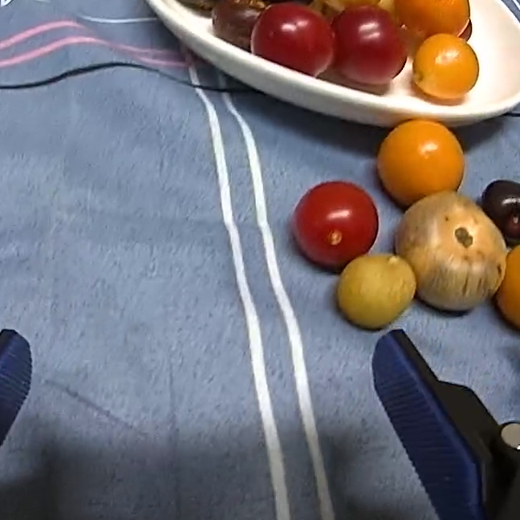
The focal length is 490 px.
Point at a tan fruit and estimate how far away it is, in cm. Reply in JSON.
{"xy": [451, 249], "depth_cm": 15.8}
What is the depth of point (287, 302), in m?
0.168
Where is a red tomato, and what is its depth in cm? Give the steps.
Location: (335, 223)
Edge pixels: (297, 248), (372, 199)
Size in pixels = √((372 − 297)² + (248 − 199)²) = 90 px
Physical size ≈ 3.2 cm
Depth = focal length × physical size / size in pixels = 490 × 3.2 / 90 = 17.4 cm
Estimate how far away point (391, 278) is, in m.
0.154
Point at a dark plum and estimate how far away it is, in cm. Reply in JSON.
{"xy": [511, 209], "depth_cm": 18.2}
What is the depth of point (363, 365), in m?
0.154
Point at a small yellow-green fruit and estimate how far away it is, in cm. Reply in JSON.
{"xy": [375, 290], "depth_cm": 15.3}
